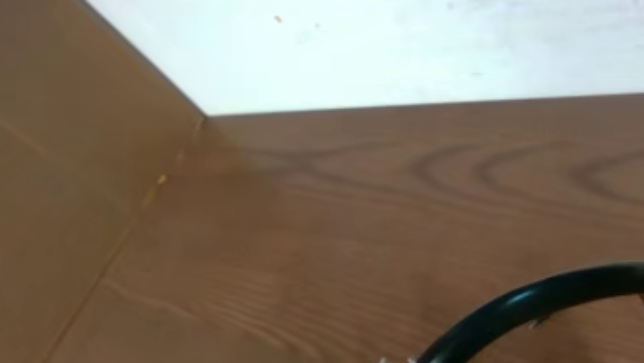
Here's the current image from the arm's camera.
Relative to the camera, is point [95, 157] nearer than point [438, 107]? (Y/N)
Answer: N
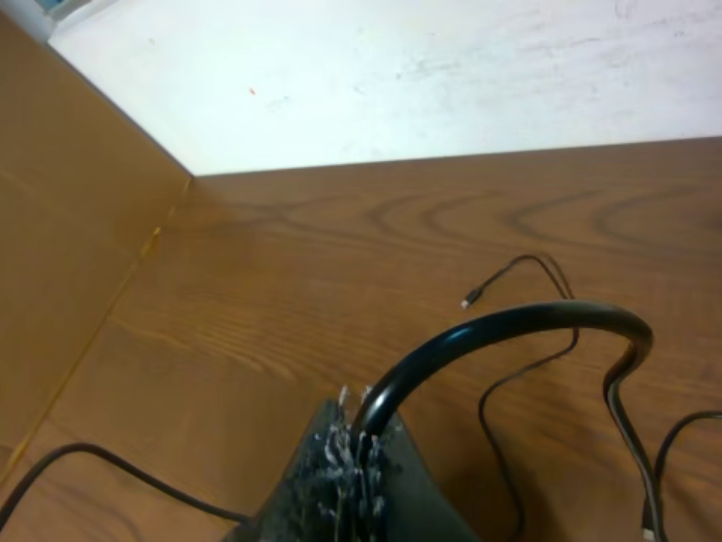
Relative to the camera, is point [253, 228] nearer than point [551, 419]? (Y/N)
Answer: N
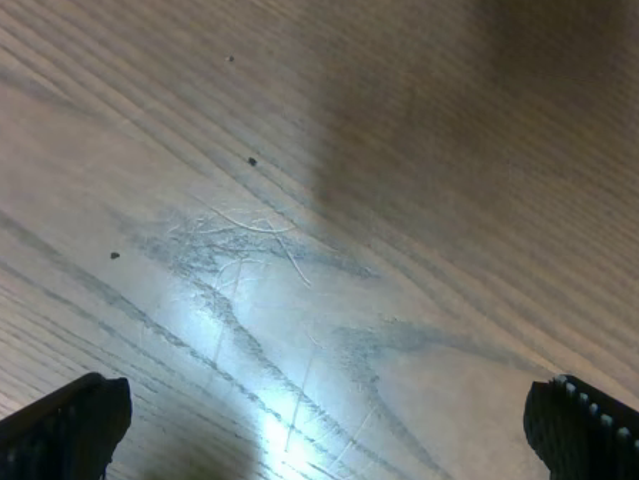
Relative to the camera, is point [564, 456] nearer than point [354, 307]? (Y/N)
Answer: Y
